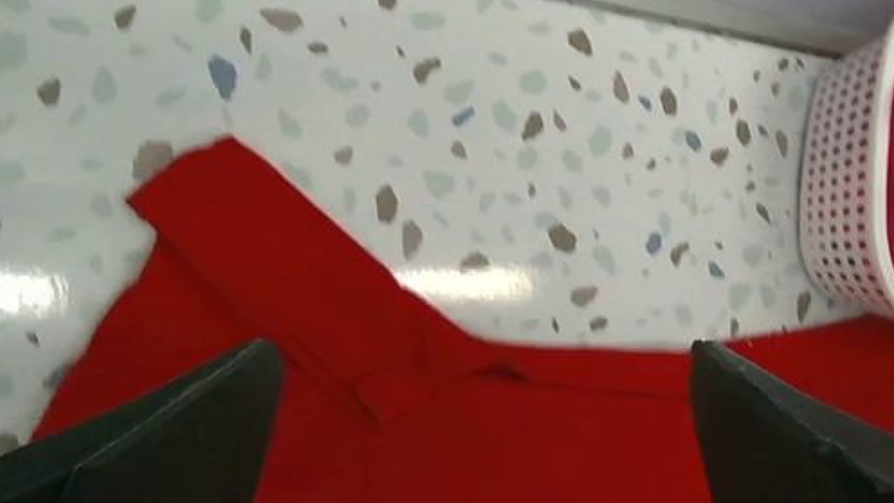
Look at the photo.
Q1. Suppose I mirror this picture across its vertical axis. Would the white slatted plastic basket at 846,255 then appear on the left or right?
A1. left

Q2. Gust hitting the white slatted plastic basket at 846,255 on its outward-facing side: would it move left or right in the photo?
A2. left

